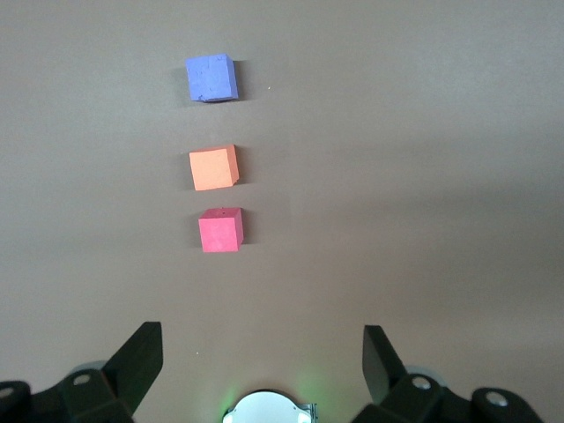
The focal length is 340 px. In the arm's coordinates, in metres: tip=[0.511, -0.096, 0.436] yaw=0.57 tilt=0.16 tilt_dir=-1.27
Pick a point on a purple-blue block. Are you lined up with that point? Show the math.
Purple-blue block: at (212, 83)
Going straight down, the gripper lands at: (289, 189)
Offset right in the image: about -0.107 m
Offset up in the image: about 0.169 m
Image right, in the arm's axes = (cos(yaw), sin(yaw)) = (cos(0.57), sin(0.57)) = (0.842, 0.540)
Image up, in the arm's axes = (-sin(yaw), cos(yaw)) = (-0.540, 0.842)
Move = offset right * image right + offset up * image up = -0.107 * (0.842, 0.540) + 0.169 * (-0.540, 0.842) = (-0.181, 0.085) m
Goal = tip + move = (0.511, -0.096) + (-0.181, 0.085) = (0.330, -0.011) m
Length of the move = sqrt((-0.181)^2 + 0.085^2) = 0.200 m
Lined up (within 0.02 m)? 0.200 >= 0.02, so no
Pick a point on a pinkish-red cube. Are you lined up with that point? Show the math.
Pinkish-red cube: at (220, 224)
Going straight down, the gripper lands at: (289, 189)
Offset right in the image: about -0.111 m
Offset up in the image: about -0.045 m
Image right, in the arm's axes = (cos(yaw), sin(yaw)) = (cos(0.57), sin(0.57)) = (0.842, 0.540)
Image up, in the arm's axes = (-sin(yaw), cos(yaw)) = (-0.540, 0.842)
Move = offset right * image right + offset up * image up = -0.111 * (0.842, 0.540) + (-0.045) * (-0.540, 0.842) = (-0.069, -0.098) m
Goal = tip + move = (0.511, -0.096) + (-0.069, -0.098) = (0.442, -0.194) m
Length of the move = sqrt((-0.069)^2 + (-0.098)^2) = 0.120 m
Lined up (within 0.02 m)? 0.120 >= 0.02, so no
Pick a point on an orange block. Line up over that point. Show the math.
Orange block: at (214, 165)
Going straight down, the gripper lands at: (289, 189)
Offset right in the image: about -0.112 m
Offset up in the image: about 0.051 m
Image right, in the arm's axes = (cos(yaw), sin(yaw)) = (cos(0.57), sin(0.57)) = (0.842, 0.540)
Image up, in the arm's axes = (-sin(yaw), cos(yaw)) = (-0.540, 0.842)
Move = offset right * image right + offset up * image up = -0.112 * (0.842, 0.540) + 0.051 * (-0.540, 0.842) = (-0.122, -0.018) m
Goal = tip + move = (0.511, -0.096) + (-0.122, -0.018) = (0.389, -0.114) m
Length of the move = sqrt((-0.122)^2 + (-0.018)^2) = 0.123 m
Lined up to begin with (within 0.02 m)? 0.123 >= 0.02, so no
